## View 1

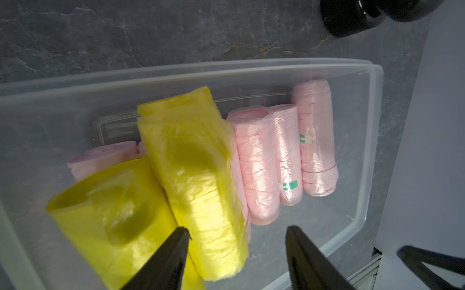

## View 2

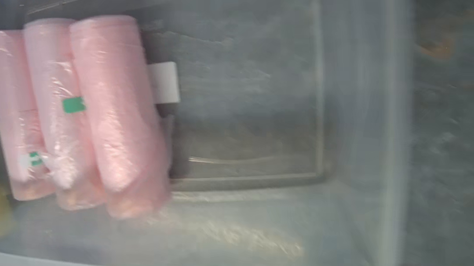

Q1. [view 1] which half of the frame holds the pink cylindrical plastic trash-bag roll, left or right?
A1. right

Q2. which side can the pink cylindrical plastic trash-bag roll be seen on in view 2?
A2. left

